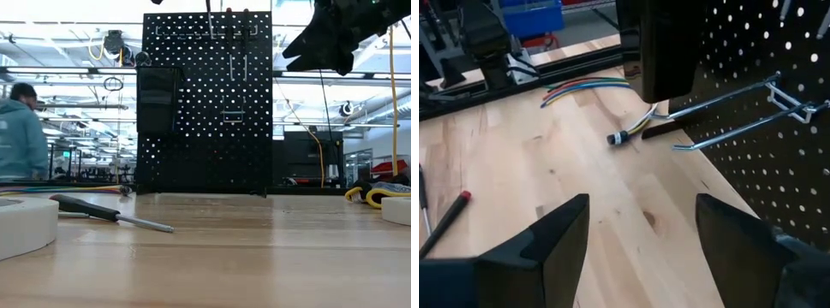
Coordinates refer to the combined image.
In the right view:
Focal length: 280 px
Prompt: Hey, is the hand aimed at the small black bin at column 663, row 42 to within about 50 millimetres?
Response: no

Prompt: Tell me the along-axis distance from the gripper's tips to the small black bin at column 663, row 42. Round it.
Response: 20 centimetres

